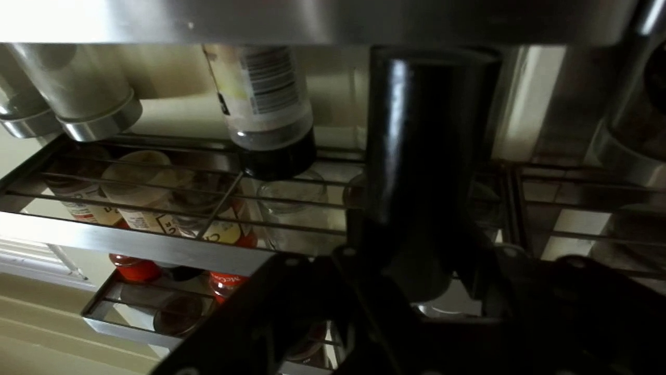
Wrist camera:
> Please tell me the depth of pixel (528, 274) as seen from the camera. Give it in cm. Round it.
11 cm.
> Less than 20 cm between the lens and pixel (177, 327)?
Nope.
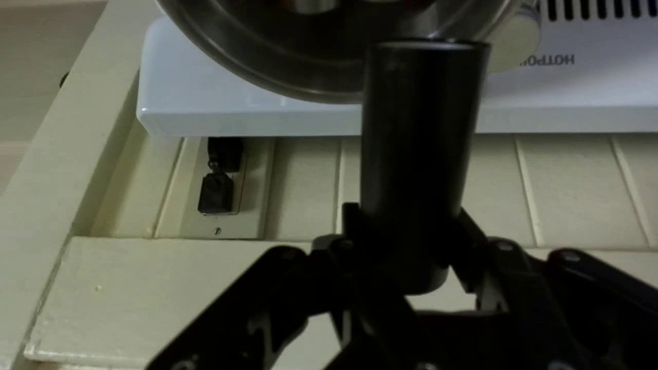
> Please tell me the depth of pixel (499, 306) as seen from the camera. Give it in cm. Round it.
10 cm.
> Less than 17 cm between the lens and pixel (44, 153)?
Nope.
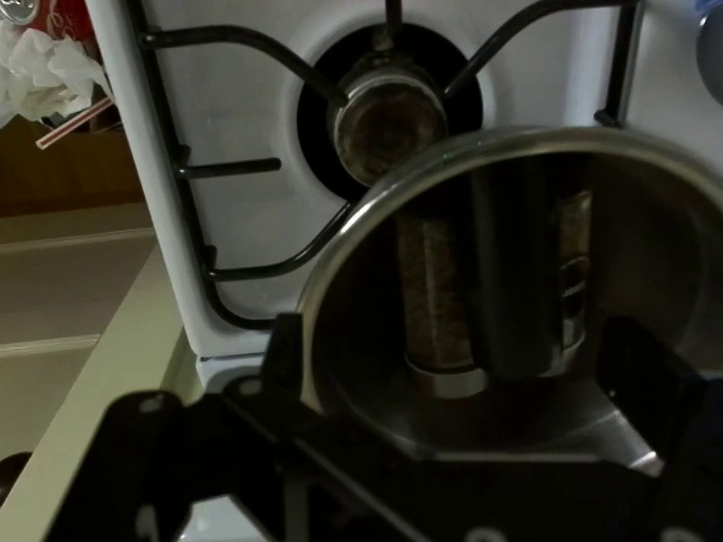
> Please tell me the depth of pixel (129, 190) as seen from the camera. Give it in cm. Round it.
128 cm.
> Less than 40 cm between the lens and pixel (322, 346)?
Yep.
